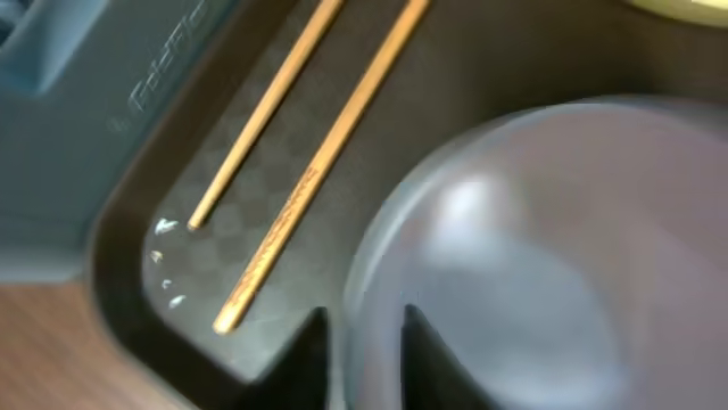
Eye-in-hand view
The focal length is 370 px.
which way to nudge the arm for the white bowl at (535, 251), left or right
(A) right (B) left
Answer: A
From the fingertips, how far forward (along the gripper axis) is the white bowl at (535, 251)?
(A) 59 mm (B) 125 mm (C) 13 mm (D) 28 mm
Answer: D
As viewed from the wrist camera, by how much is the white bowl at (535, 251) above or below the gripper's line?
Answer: Up by 9 mm
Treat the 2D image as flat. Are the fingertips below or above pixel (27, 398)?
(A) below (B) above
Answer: B
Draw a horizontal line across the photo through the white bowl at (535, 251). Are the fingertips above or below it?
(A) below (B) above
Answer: A
